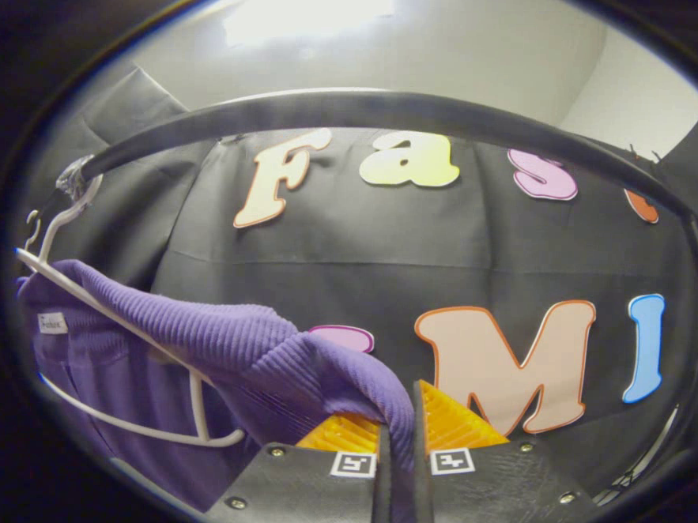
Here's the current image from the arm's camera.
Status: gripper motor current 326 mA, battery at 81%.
Does the spot at column 205, row 271 appear closer to the camera than the spot at column 551, row 266 in this picture? No
The spot at column 380, row 428 is it farther from camera than the sweater at column 230, row 348? No
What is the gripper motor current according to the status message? The gripper motor current is 326 mA.
distance camera the spot at column 292, row 429 4.8 inches
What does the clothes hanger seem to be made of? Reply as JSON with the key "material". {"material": "plastic"}
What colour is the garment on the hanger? Purple
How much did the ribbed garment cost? I can't tell the garment's price from the photo.
